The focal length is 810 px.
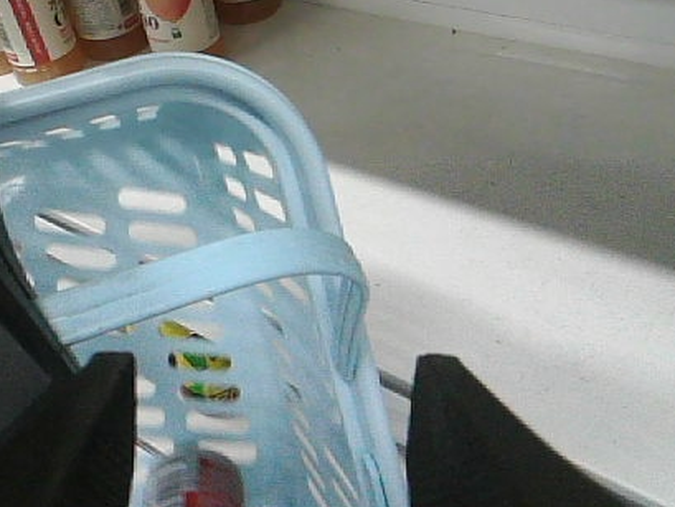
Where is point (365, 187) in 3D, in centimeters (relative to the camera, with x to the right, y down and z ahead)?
(2.0, -4.5, 56.1)

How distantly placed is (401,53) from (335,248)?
0.541m

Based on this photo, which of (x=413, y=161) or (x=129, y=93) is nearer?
(x=129, y=93)

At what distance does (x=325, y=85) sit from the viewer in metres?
0.670

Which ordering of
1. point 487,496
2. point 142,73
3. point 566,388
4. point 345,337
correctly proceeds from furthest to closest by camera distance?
point 566,388 → point 142,73 → point 345,337 → point 487,496

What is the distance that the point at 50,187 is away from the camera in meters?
0.258

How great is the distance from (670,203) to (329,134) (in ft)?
0.788

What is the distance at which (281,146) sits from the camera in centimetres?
23.9

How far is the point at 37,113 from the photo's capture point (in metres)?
0.229

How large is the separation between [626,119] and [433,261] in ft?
0.634

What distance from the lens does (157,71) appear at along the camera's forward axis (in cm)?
23.5

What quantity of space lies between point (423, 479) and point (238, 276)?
0.218 ft

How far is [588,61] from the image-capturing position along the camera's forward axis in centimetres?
64.1

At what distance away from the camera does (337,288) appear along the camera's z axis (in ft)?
0.649

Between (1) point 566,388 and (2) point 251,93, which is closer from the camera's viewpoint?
(2) point 251,93

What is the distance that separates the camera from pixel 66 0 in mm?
714

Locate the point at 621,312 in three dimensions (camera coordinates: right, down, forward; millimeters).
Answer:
(151, 31, 448)

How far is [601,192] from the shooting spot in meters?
0.526

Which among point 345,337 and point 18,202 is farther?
point 18,202

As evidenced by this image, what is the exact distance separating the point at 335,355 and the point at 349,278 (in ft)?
0.130

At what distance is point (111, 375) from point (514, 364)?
1.151ft

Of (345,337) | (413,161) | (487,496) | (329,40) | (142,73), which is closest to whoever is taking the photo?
(487,496)

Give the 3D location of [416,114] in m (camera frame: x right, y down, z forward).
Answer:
(0.061, -0.105, 0.620)
